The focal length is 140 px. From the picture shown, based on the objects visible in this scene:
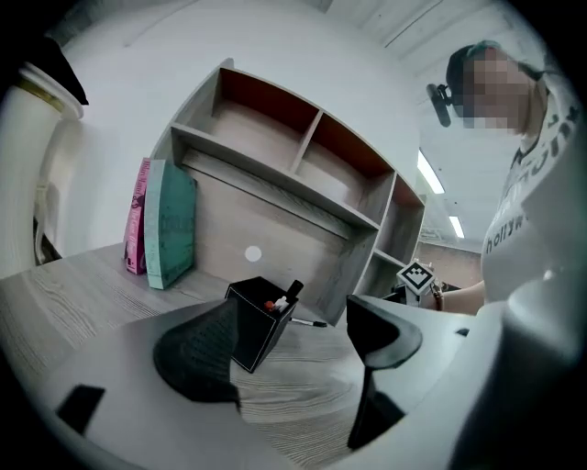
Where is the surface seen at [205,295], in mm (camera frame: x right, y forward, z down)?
(-204, 284, 151)

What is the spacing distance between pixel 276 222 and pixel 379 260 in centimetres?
48.8

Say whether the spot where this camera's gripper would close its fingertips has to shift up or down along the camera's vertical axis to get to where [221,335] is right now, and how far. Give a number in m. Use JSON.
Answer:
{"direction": "down", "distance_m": 0.023}

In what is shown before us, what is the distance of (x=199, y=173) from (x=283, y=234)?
0.317 metres

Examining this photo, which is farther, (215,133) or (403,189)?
(403,189)

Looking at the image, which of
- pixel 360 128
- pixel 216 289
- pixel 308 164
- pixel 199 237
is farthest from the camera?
pixel 360 128

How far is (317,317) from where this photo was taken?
40.5cm

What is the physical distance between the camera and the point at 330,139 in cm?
38.7

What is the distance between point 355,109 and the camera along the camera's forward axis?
1.485 ft

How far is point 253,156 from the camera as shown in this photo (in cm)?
26.3

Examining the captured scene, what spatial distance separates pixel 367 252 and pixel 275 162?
15.58 inches

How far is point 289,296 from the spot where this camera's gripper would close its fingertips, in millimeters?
120

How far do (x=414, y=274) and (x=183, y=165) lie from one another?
25.37 inches

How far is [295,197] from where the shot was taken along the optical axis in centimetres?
41.2

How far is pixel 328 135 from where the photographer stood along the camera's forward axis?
370mm

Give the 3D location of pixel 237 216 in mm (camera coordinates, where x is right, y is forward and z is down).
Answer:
(-160, 390, -47)

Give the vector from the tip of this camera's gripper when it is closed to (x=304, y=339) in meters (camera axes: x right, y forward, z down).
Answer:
(0.024, 0.171, 0.201)

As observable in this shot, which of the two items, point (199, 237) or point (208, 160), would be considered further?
point (199, 237)

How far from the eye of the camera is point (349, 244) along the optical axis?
1.544ft

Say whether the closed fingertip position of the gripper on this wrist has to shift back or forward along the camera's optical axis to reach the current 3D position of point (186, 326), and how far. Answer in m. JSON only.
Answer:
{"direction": "back", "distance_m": 0.054}

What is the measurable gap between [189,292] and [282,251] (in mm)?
282

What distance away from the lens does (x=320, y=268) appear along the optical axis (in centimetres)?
48.5

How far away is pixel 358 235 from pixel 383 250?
23.1 cm

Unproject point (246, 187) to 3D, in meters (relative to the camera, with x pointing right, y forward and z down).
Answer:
(-0.130, 0.377, -0.128)

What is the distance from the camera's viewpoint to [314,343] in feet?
0.898

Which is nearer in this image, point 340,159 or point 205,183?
point 205,183

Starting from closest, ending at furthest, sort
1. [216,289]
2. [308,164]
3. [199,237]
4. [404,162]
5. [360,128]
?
[216,289] → [199,237] → [308,164] → [360,128] → [404,162]
